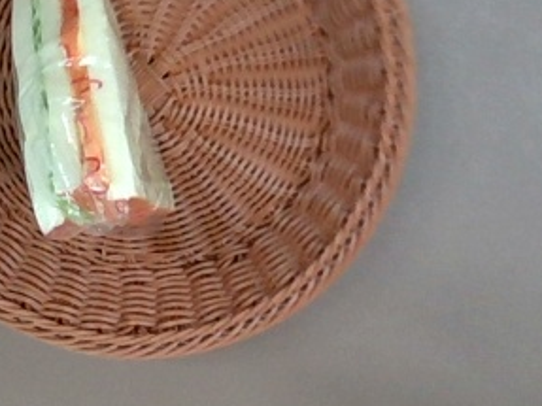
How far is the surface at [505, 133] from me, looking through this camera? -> Roughly 17.5 inches
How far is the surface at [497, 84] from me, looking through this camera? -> Roughly 17.2 inches
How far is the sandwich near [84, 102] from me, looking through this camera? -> Roughly 12.9 inches
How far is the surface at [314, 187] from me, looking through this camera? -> Roughly 16.8 inches
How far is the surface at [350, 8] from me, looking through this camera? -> Roughly 15.4 inches
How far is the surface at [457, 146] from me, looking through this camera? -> Roughly 17.5 inches
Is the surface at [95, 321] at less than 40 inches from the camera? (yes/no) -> Yes
